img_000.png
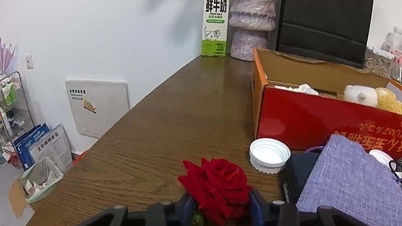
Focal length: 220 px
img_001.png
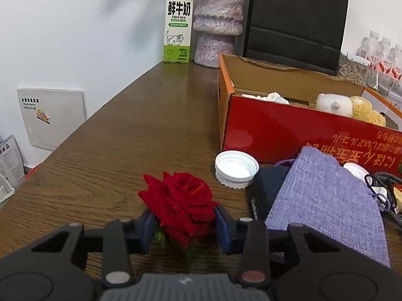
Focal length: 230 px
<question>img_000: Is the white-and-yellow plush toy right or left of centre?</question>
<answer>right</answer>
